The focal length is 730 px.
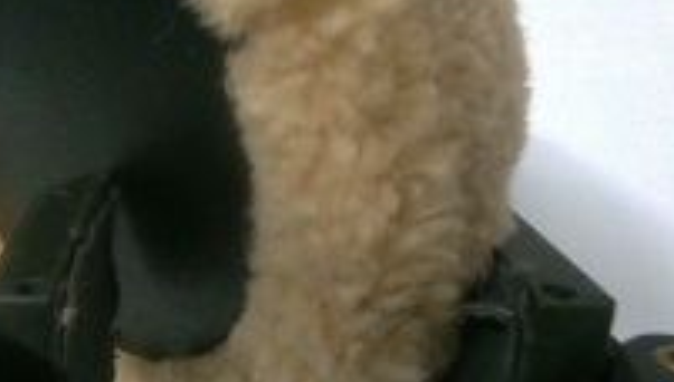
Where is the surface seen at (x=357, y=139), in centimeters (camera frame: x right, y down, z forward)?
(0.2, -0.5, 7.3)

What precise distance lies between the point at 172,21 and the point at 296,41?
0.018 m

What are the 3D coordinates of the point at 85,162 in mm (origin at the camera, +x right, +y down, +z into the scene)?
(-39, -4, 108)

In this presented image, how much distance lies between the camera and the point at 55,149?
0.381ft

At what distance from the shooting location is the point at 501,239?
0.087 m

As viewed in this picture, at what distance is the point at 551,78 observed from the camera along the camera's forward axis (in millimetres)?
211

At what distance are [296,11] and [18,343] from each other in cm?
4.2

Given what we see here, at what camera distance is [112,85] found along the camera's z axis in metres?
0.091

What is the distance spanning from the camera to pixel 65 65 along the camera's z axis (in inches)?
3.84

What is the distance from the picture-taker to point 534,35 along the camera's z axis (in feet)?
0.718

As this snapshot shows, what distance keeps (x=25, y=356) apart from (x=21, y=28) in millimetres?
56

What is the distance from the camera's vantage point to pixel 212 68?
0.078 m

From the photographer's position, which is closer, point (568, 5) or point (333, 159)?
point (333, 159)

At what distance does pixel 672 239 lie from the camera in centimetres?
18.9

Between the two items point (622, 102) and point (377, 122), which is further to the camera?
point (622, 102)

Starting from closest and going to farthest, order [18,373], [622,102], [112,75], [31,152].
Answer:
[18,373] < [112,75] < [31,152] < [622,102]

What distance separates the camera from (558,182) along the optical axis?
196 mm

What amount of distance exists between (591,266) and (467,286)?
11.1cm

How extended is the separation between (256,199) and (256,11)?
0.84 inches

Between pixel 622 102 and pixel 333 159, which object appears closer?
pixel 333 159

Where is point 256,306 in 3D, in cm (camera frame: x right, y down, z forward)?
(-1.0, 1.4, 8.7)

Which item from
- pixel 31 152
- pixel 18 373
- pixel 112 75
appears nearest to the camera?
pixel 18 373
